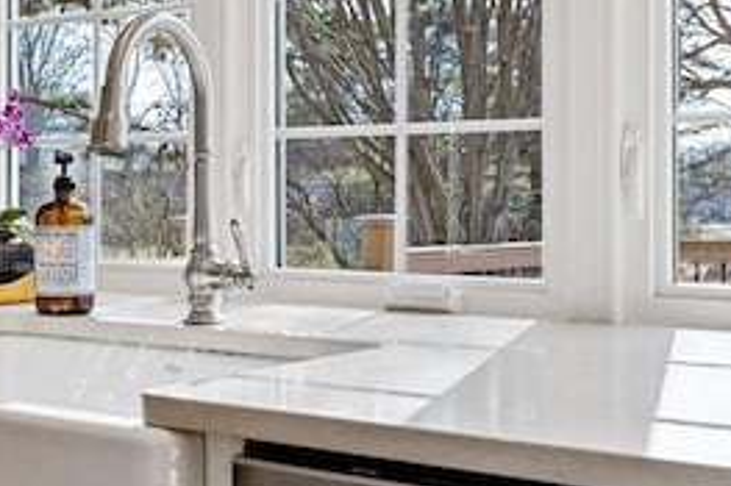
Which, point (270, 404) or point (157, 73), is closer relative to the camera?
point (270, 404)

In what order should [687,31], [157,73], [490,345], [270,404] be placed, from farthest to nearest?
[157,73] → [687,31] → [490,345] → [270,404]

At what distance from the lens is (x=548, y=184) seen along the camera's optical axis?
1.94 meters

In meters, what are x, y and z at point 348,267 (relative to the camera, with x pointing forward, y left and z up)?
(2.15, 0.03, -0.04)

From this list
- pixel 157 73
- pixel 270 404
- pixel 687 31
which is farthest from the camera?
pixel 157 73

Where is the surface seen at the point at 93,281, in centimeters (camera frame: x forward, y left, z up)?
(199, 44, -6)

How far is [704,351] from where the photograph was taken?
1.53 metres

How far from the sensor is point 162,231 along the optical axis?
238 centimetres

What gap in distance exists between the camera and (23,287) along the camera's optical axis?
7.11 feet

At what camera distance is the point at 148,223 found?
7.86 ft

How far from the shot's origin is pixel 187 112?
2.34 metres

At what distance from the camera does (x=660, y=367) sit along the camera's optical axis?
4.54 feet

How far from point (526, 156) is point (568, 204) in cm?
11

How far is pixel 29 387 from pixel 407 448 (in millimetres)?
1069

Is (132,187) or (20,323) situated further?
(132,187)

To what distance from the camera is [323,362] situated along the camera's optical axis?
1.42 m

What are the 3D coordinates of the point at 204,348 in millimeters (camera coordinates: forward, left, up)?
(1815, 236, -155)

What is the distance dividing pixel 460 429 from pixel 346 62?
1.22 meters

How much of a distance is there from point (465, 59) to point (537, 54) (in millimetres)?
124

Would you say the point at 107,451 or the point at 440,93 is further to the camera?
the point at 440,93

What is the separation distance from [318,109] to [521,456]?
1278 mm

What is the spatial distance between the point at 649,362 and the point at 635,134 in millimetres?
542

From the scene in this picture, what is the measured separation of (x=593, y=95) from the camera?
1891 millimetres
